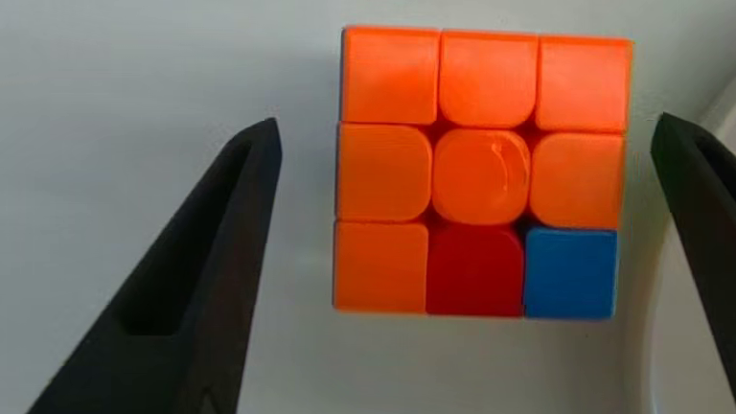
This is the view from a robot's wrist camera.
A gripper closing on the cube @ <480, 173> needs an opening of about 2in.
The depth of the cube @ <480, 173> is 5in.
